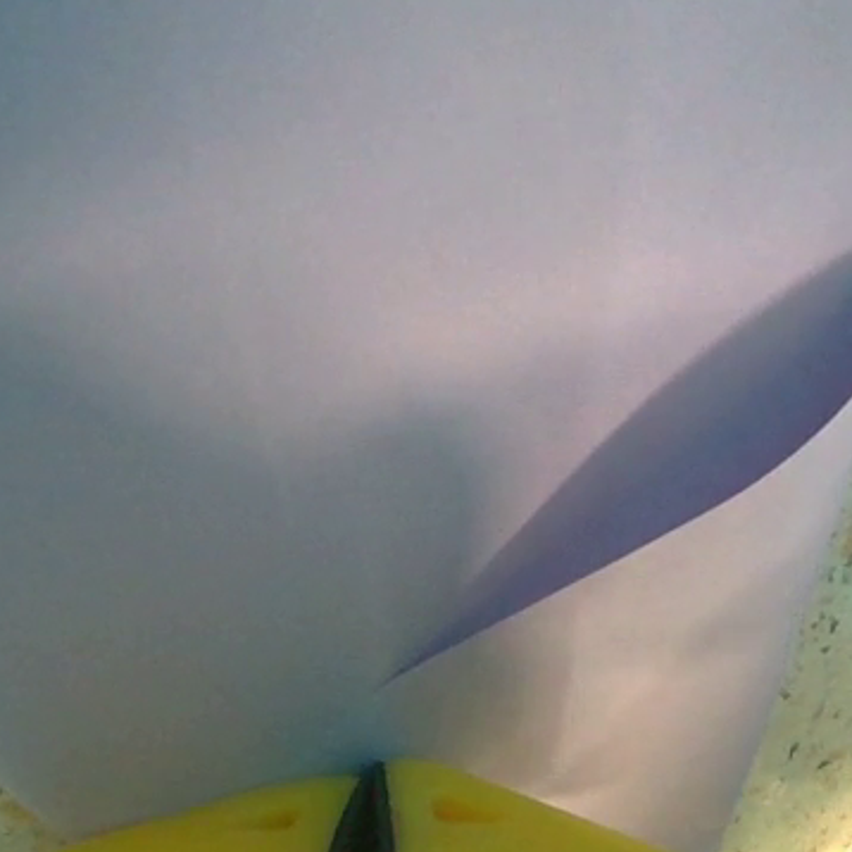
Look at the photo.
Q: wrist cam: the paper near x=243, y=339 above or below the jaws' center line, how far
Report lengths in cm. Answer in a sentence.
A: The up/down offset of the paper from the tool axis, in the gripper frame, is 4.9 centimeters up.
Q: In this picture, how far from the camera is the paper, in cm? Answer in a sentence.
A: The paper lies at roughly 7.0 centimeters from the camera.
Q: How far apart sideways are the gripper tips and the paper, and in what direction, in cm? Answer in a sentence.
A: The left/right gap between the gripper fingers and the paper measures 0.9 centimeters to the left.
